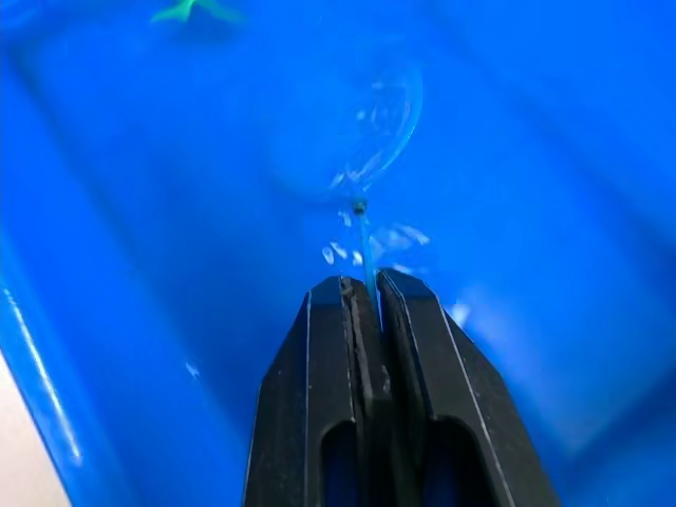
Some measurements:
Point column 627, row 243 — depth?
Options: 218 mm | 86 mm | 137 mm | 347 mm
137 mm
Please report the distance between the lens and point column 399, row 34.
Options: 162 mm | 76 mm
162 mm
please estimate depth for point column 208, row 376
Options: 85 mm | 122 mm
122 mm
